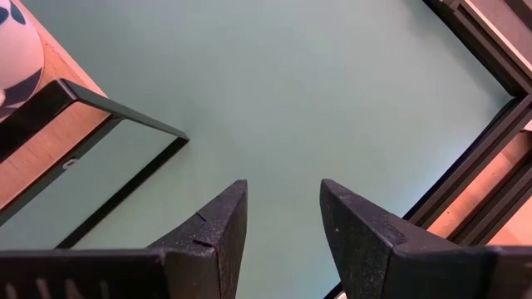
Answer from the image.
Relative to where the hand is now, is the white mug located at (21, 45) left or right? left
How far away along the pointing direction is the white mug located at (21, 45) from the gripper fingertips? 2.9 cm
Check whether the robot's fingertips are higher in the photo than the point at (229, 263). yes
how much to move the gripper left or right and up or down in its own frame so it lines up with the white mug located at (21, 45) 11.6 cm to the left, then 5.8 cm up
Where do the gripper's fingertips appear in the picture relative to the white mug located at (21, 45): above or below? below
